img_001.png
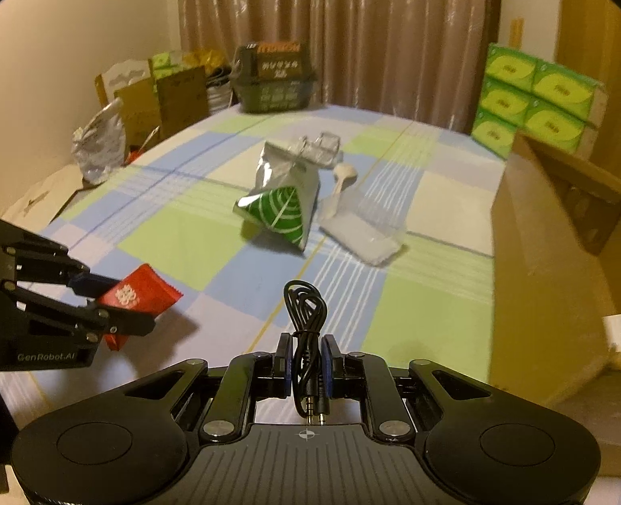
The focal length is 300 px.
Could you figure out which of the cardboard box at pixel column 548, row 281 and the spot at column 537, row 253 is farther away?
spot at column 537, row 253

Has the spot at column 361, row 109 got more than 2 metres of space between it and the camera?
Nope.

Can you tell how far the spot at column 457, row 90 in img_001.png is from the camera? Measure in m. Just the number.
1.153

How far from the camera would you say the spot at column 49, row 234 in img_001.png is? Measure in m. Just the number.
0.325

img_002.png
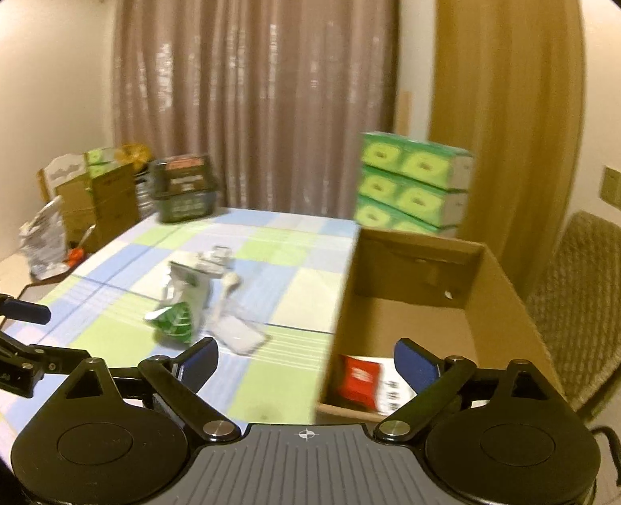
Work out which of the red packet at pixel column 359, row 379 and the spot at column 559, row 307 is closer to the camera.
red packet at pixel column 359, row 379

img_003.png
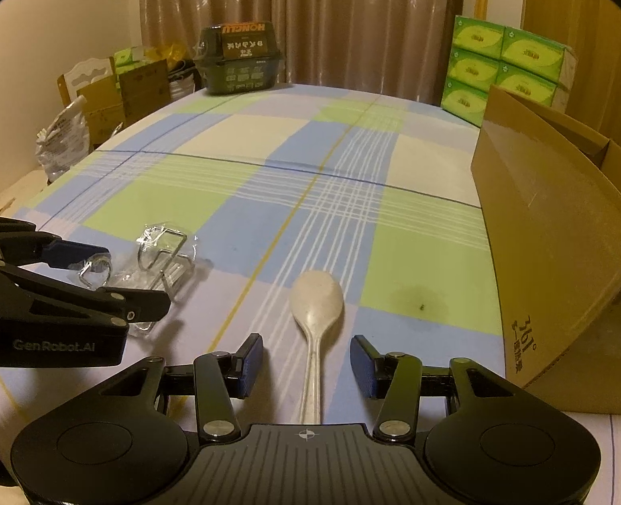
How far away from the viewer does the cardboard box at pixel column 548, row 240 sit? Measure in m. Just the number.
0.134

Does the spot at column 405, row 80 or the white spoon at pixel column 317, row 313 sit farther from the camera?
spot at column 405, row 80

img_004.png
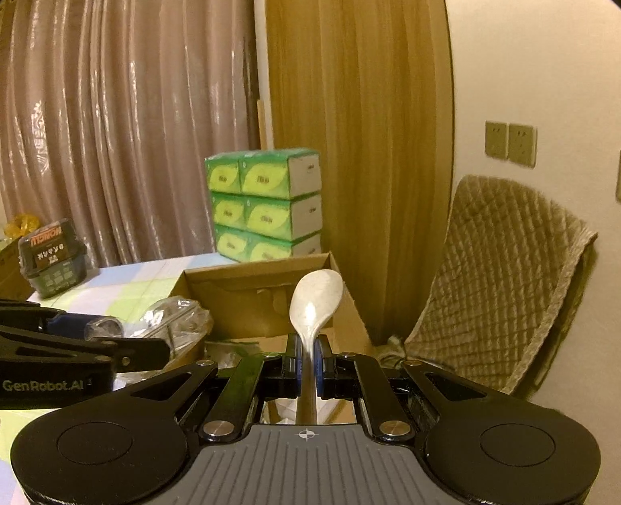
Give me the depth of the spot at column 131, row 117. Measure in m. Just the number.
1.230

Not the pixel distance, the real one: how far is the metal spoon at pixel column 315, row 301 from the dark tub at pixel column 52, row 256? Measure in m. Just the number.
0.756

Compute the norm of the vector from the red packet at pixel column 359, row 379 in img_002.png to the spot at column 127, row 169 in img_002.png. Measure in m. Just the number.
1.452

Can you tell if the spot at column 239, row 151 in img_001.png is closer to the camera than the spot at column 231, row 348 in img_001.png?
Nope.

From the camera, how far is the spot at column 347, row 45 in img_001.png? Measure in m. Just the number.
1.217

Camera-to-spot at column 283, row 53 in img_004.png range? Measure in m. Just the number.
0.595

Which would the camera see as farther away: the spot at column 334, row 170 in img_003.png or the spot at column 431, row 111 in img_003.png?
spot at column 431, row 111 in img_003.png

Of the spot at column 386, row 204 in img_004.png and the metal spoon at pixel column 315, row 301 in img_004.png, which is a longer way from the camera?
spot at column 386, row 204 in img_004.png

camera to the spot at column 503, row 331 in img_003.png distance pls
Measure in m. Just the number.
0.173

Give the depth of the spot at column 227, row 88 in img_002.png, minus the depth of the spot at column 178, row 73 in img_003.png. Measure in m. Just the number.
0.216

